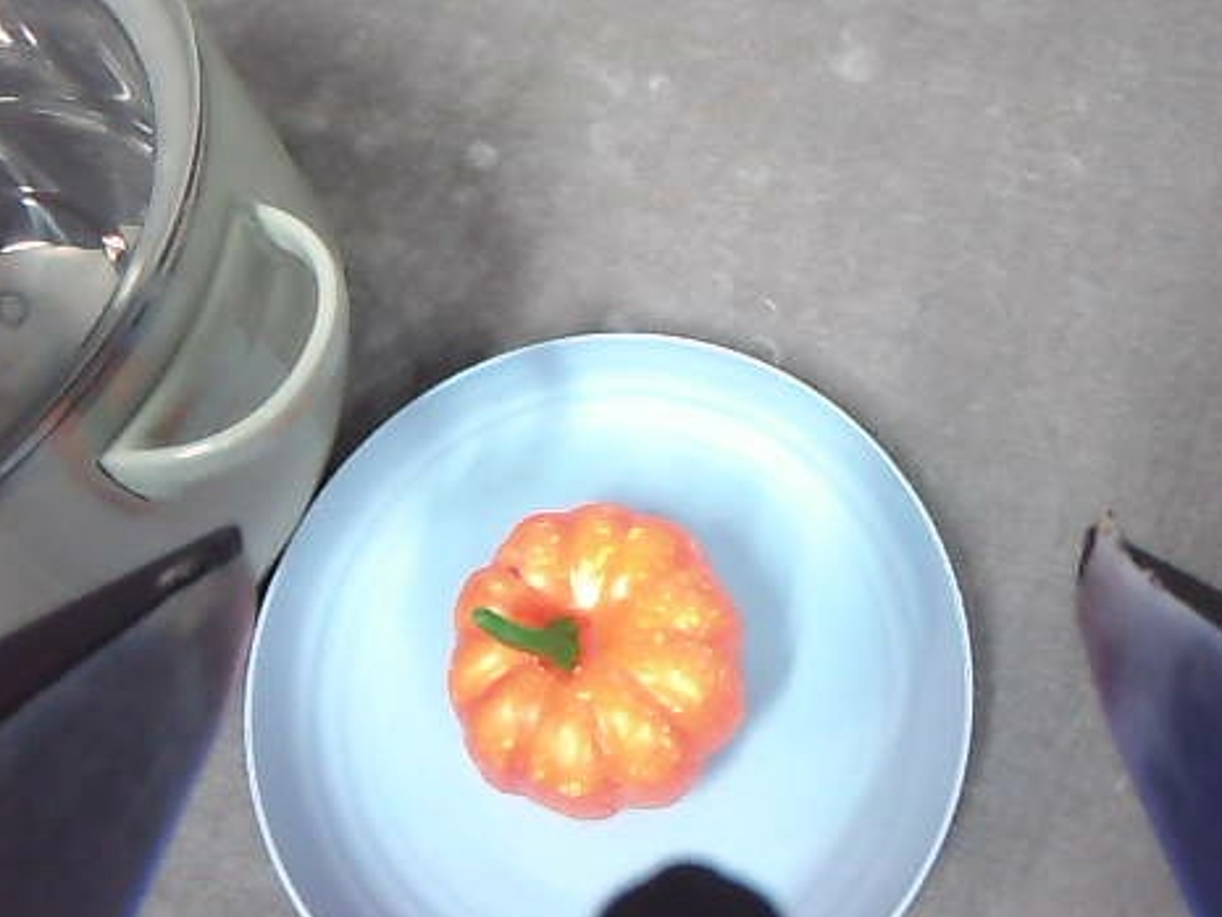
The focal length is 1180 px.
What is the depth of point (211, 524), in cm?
30.3
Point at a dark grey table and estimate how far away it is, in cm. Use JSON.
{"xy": [913, 19], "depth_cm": 46.3}
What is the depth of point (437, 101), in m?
0.454
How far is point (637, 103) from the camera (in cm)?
45.0
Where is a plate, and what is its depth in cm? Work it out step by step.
Pixel: (821, 495)
Opposite edges: (609, 335), (609, 902)
Apparent size = 902 − 335 = 567 px
Actual size ≈ 16.3 cm
Depth = focal length × actual size / apparent size = 1180 × 16.3 / 567 = 33.9 cm
